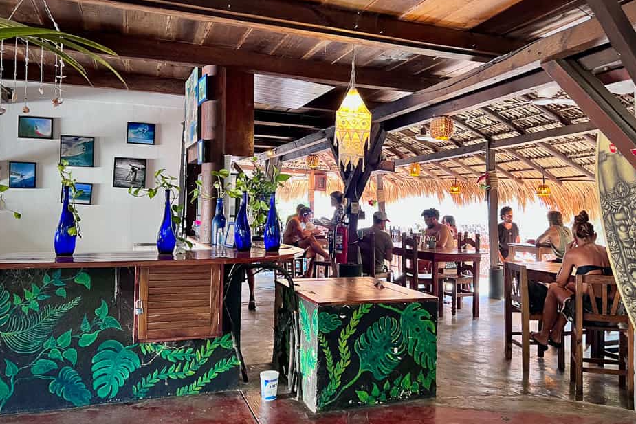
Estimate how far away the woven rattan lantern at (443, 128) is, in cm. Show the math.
Edges: (429, 128), (454, 128)
Actual size ≈ 30.5 cm
Size in pixels = 454 − 429 = 25 px
Focal length ≈ 530 px
Depth = focal length × actual size / size in pixels = 530 × 30.5 / 25 = 646.6 cm
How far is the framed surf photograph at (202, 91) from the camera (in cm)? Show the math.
Edges: (202, 75), (202, 103)
Actual size ≈ 24.5 cm
Size in pixels = 103 − 75 = 28 px
Depth = focal length × actual size / size in pixels = 530 × 24.5 / 28 = 463.8 cm
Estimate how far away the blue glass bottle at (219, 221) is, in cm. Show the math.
Edges: (222, 197), (216, 246)
Actual size ≈ 36.5 cm
Size in pixels = √((222 − 216)² + (246 − 197)²) = 49 px
Depth = focal length × actual size / size in pixels = 530 × 36.5 / 49 = 394.8 cm
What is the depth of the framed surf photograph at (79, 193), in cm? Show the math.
Edges: (68, 185), (93, 185)
Actual size ≈ 27.2 cm
Size in pixels = 93 − 68 = 25 px
Depth = focal length × actual size / size in pixels = 530 × 27.2 / 25 = 576.6 cm
